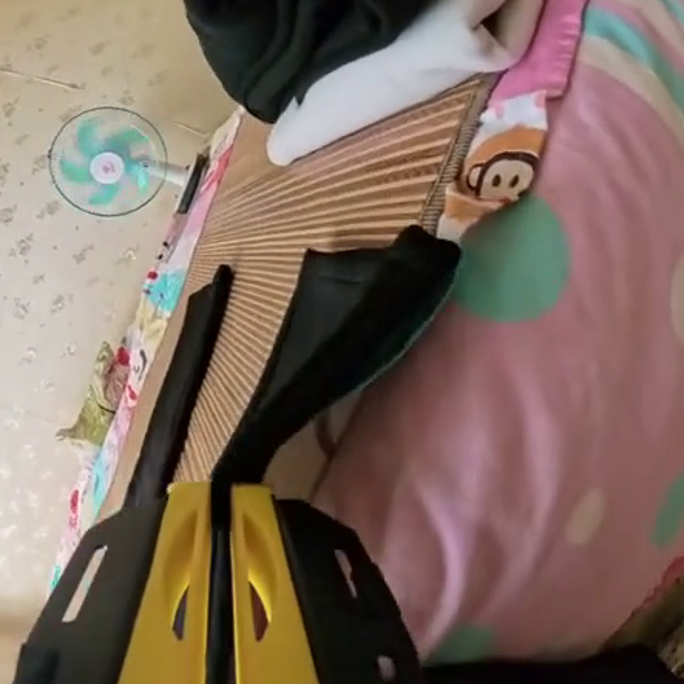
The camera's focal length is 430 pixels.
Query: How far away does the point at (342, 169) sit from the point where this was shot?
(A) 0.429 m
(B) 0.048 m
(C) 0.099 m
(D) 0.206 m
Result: (A)
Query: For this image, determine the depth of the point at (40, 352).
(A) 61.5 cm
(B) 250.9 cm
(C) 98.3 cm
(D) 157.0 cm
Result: (D)
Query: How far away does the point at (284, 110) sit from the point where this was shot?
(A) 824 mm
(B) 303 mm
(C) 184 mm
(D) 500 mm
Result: (D)
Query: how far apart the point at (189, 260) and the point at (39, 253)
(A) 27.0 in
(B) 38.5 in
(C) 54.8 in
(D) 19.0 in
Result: (B)
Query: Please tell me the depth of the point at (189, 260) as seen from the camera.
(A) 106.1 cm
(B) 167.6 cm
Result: (A)
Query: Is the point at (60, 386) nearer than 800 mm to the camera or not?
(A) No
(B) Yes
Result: (A)
